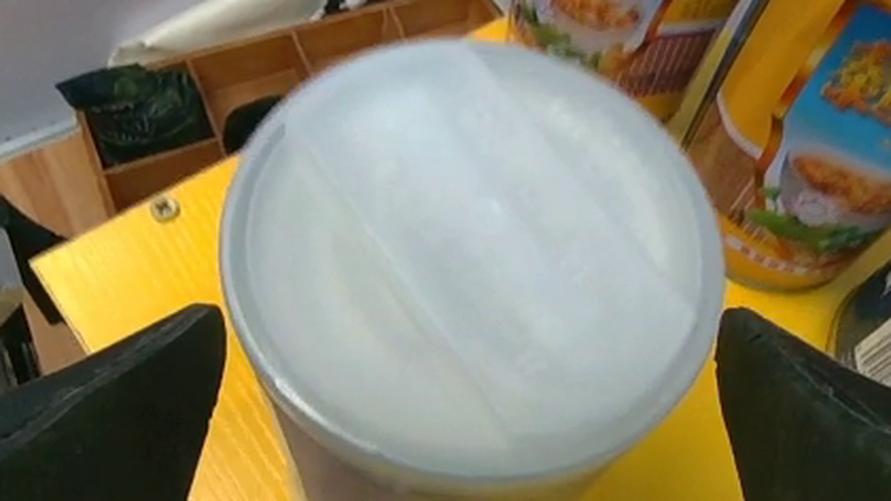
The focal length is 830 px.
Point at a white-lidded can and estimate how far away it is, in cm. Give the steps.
Location: (467, 291)
Opposite edges: (262, 377), (706, 202)
Apparent span = √((706 - 262)² + (377 - 202)²) = 477 px
Real span ≈ 6.4 cm
Distance from the camera = focal length · real span / apparent span = 830 · 6.4 / 477 = 11.1 cm
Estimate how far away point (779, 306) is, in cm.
25.1
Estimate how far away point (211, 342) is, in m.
0.14
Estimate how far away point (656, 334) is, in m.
0.10
